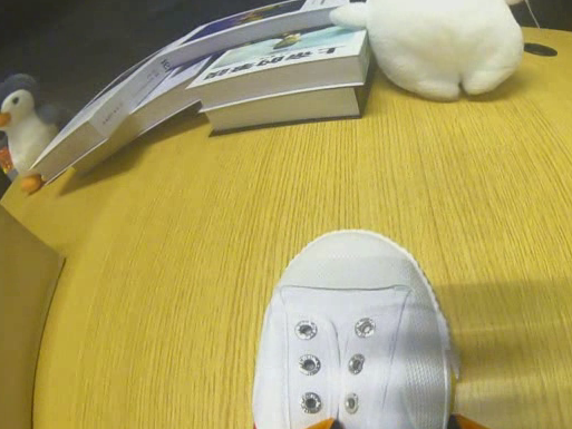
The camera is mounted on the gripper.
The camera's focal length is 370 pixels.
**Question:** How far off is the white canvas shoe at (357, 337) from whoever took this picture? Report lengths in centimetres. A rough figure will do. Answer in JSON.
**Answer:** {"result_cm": 14}

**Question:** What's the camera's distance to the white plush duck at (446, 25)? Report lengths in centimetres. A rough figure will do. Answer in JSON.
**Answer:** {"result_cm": 25}

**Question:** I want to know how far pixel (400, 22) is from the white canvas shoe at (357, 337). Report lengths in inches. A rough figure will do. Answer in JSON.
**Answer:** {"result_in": 12}

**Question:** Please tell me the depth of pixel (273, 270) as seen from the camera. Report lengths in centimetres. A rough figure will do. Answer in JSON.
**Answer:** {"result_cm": 23}

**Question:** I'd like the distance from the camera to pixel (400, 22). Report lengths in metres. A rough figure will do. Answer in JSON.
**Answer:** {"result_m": 0.28}

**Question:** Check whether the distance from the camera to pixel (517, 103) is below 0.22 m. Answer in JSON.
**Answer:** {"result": false}

